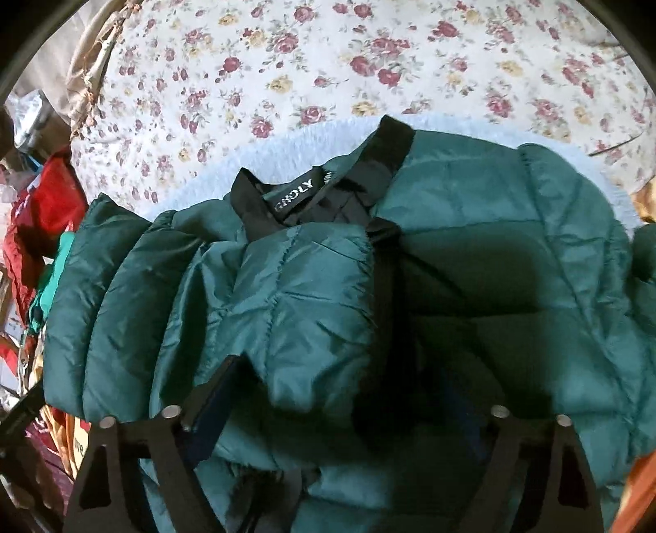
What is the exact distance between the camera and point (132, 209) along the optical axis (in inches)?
14.28

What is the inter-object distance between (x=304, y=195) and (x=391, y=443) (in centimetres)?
16.5

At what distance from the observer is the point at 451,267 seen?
12.3cm

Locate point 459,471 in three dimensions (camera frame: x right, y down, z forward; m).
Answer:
(0.057, 0.080, 0.080)

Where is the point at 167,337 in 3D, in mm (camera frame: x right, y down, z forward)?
(-90, 26, 118)

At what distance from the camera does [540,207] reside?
10.3 centimetres

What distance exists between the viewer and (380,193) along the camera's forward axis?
153 mm

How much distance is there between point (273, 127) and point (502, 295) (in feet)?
0.897

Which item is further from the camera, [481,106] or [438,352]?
[481,106]

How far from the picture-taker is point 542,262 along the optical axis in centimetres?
9.6

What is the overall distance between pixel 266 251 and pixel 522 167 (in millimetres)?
169

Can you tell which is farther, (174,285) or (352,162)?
(352,162)

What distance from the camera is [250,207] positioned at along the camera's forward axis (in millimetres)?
200

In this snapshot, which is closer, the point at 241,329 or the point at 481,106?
the point at 241,329

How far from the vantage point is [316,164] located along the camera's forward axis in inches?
8.18

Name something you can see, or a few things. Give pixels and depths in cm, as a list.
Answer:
- jacket [287,287]: 10.7 cm
- white-lettered label [295,196]: 17.8 cm

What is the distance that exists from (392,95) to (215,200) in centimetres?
21.2

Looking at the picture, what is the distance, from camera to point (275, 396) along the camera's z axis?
0.295 ft
